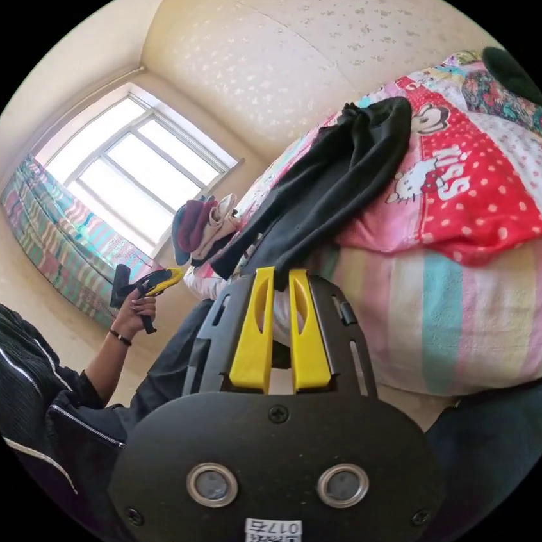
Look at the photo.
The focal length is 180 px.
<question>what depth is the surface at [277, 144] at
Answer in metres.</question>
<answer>1.958</answer>
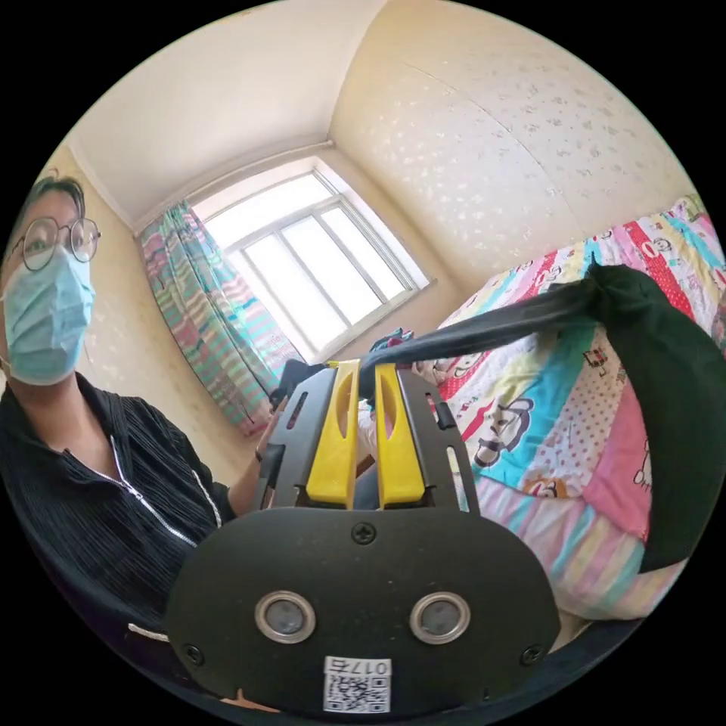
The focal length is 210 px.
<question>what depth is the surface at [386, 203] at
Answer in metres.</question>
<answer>2.074</answer>
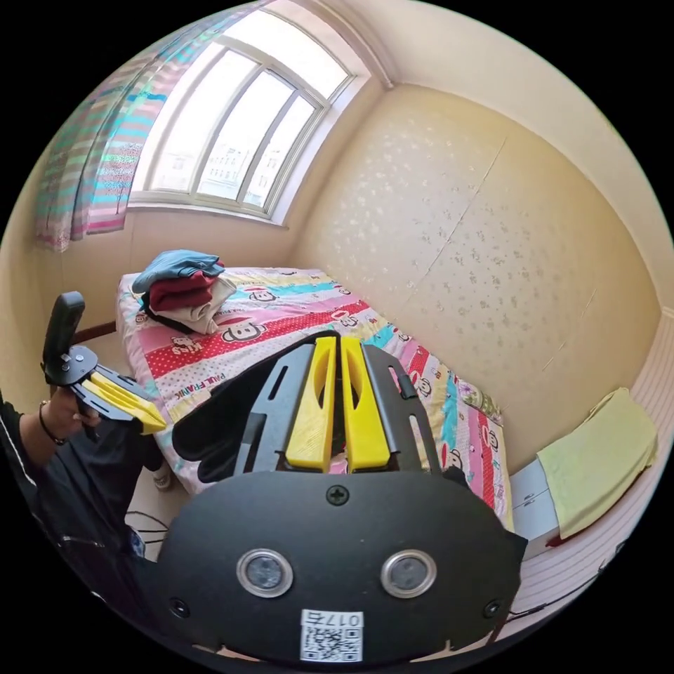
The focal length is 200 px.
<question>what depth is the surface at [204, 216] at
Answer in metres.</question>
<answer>1.207</answer>
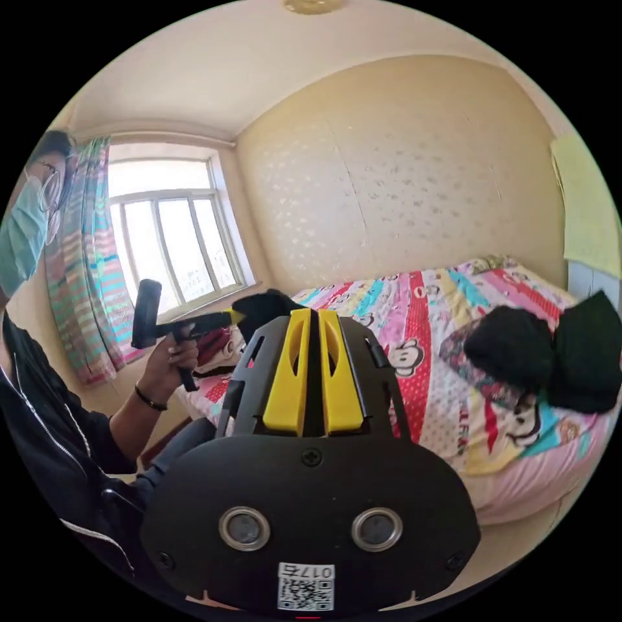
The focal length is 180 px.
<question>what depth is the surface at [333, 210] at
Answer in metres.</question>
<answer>1.881</answer>
